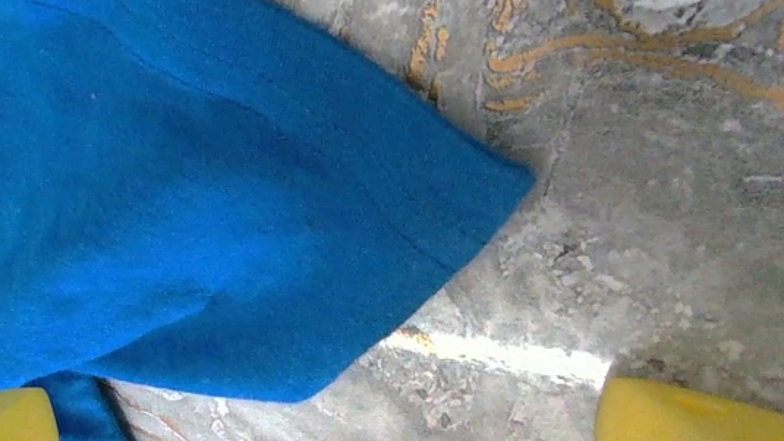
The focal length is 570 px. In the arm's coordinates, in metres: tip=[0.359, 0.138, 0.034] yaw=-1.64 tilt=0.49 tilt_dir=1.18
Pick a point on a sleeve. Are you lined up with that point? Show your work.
Sleeve: at (144, 166)
Going straight down, the gripper lands at: (370, 355)
Error right in the picture: about -0.046 m
Error up in the picture: about 0.035 m
Picture right, in the arm's axes = (cos(yaw), sin(yaw)) = (cos(-1.64), sin(-1.64)) = (-0.069, -0.998)
Picture up, in the arm's axes = (-sin(yaw), cos(yaw)) = (0.998, -0.069)
Move = error right * picture right + error up * picture up = -0.046 * (-0.069, -0.998) + 0.035 * (0.998, -0.069) = (0.038, 0.043) m
New position = tip + move = (0.359, 0.138) + (0.038, 0.043) = (0.397, 0.181) m
Distance to move = sqrt(0.038^2 + 0.043^2) = 0.057 m
Lined up (within 0.02 m)? 0.057 >= 0.02, so no
